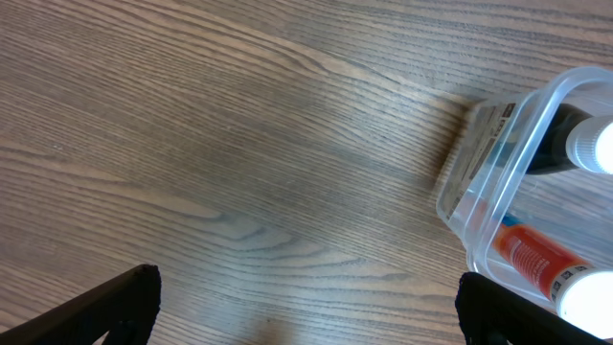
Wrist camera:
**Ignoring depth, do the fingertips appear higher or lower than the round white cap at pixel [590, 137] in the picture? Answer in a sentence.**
In the picture, the fingertips appear lower than the round white cap at pixel [590, 137].

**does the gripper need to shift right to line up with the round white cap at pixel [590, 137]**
yes

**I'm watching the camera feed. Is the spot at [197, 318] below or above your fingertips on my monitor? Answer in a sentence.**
In the image, the spot at [197, 318] is below the fingertips.

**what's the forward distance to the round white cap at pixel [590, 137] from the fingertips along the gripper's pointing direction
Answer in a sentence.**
Along the tool axis, the round white cap at pixel [590, 137] sits beyond the tool tip by 77 mm.

